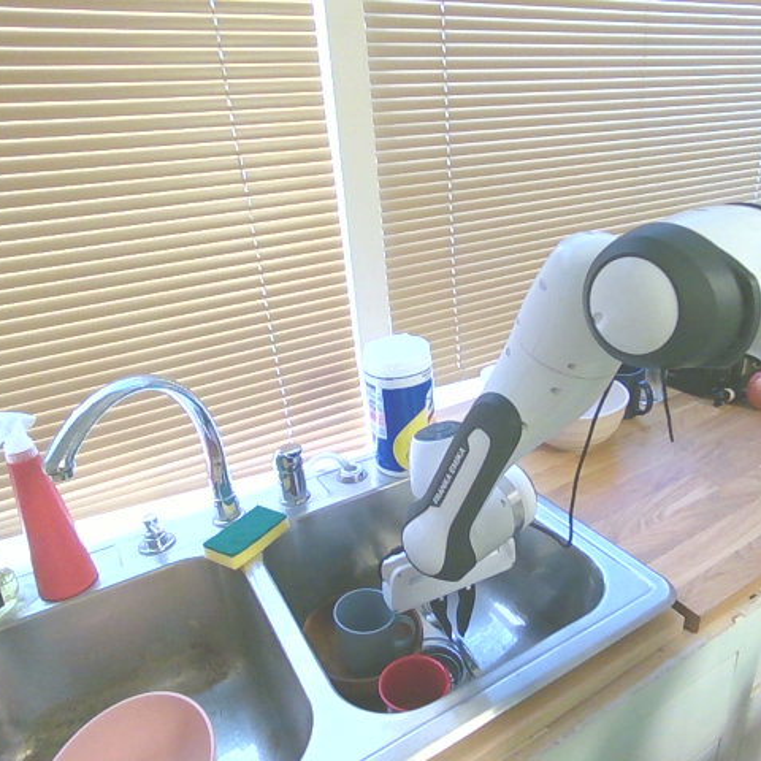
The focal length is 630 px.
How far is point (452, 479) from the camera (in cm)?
64.9
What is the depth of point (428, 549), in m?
0.685
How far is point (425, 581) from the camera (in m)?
0.858
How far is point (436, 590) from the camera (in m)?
0.872
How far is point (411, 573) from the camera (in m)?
0.843
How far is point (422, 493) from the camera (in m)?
0.805
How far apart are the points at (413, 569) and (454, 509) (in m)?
0.224
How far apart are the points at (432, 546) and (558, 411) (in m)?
0.211
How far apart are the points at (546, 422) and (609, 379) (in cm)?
7.3
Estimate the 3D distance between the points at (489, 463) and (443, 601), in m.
0.364
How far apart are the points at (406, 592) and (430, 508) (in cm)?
22.6
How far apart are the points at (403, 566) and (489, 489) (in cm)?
26.5
